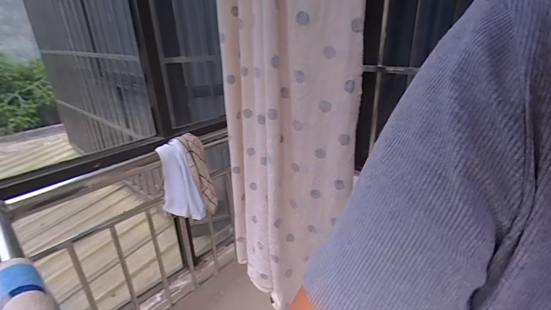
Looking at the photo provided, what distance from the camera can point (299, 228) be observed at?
0.502 meters

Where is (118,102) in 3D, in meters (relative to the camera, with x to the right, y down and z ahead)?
(-1.353, -0.451, 2.526)

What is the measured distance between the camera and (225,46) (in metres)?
0.501

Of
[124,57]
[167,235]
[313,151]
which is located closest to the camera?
[313,151]

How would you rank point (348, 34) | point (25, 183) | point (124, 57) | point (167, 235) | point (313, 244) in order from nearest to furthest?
1. point (348, 34)
2. point (313, 244)
3. point (25, 183)
4. point (124, 57)
5. point (167, 235)

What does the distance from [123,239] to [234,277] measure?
3.189ft

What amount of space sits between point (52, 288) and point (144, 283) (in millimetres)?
565

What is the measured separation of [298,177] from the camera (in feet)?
1.515

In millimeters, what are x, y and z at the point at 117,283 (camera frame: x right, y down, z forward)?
(-901, 736, 1676)

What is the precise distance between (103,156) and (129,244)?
3.813ft

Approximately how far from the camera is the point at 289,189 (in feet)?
1.586

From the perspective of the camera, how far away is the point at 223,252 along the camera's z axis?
1580mm

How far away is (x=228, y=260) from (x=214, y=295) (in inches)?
7.95

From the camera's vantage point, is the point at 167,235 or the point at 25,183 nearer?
the point at 25,183

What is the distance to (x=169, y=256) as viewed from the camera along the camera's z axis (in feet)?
5.766

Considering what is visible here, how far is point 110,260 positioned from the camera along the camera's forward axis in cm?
188.5

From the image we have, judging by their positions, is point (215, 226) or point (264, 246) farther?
point (215, 226)

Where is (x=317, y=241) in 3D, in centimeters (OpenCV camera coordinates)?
(7.1, 14.5, 49.2)

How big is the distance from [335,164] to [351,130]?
0.056 metres

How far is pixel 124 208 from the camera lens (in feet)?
8.211

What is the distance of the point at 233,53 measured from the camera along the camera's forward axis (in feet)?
1.691

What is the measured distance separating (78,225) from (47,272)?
58.9cm

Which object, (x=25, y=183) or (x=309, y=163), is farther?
(x=25, y=183)
